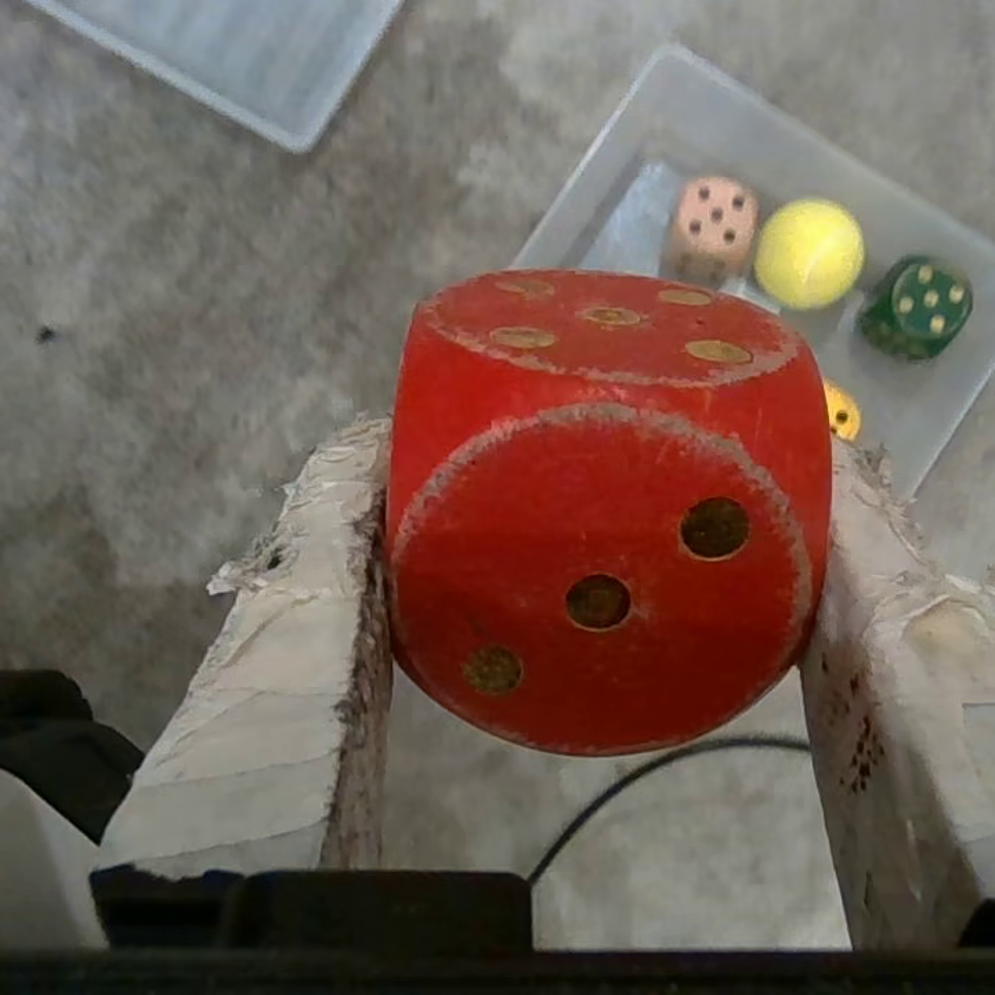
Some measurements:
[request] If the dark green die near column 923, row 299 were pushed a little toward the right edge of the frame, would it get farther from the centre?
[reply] yes
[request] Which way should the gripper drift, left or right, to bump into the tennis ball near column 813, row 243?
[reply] right
